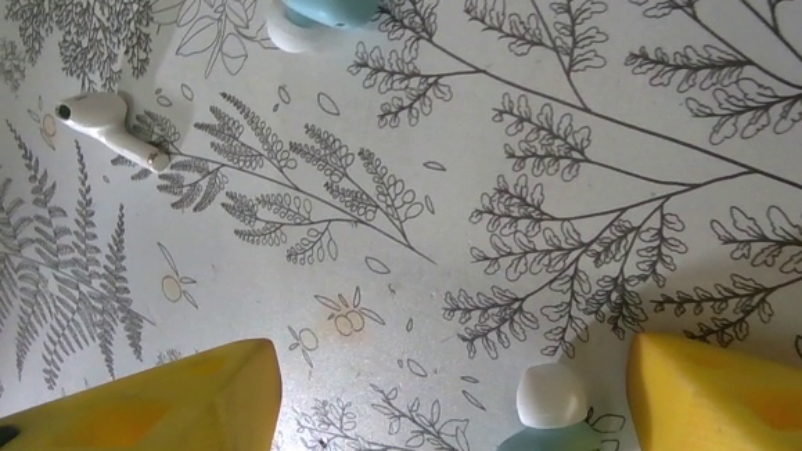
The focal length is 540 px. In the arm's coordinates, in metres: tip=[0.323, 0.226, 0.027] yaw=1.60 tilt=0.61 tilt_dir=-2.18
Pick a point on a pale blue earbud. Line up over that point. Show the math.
Pale blue earbud: pixel (553, 440)
Spot straight below the gripper: (491, 330)
Gap right in the image ≈ 0.016 m
Gap up in the image ≈ -0.014 m
Image right, in the arm's axes = (cos(yaw), sin(yaw)) = (cos(1.60), sin(1.60)) = (-0.029, 1.000)
Image up, in the arm's axes = (-sin(yaw), cos(yaw)) = (-1.000, -0.029)
Move = gap right * image right + gap up * image up = 0.016 * (-0.029, 1.000) + (-0.014) * (-1.000, -0.029) = (0.014, 0.016) m
New position = tip + move = (0.323, 0.226) + (0.014, 0.016) = (0.337, 0.242) m
Distance to move = sqrt(0.014^2 + 0.016^2) = 0.021 m
Already lined up (within 0.02 m)? 0.021 >= 0.02, so no
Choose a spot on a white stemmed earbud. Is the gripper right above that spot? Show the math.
White stemmed earbud: pixel (115, 129)
Spot straight below the gripper: (491, 330)
Gap right in the image ≈ -0.110 m
Gap up in the image ≈ 0.040 m
Image right, in the arm's axes = (cos(yaw), sin(yaw)) = (cos(1.60), sin(1.60)) = (-0.029, 1.000)
Image up, in the arm's axes = (-sin(yaw), cos(yaw)) = (-1.000, -0.029)
Move = gap right * image right + gap up * image up = -0.110 * (-0.029, 1.000) + 0.040 * (-1.000, -0.029) = (-0.037, -0.111) m
New position = tip + move = (0.323, 0.226) + (-0.037, -0.111) = (0.286, 0.115) m
Distance to move = sqrt((-0.037)^2 + (-0.111)^2) = 0.117 m
Lined up (within 0.02 m)? 0.117 >= 0.02, so no
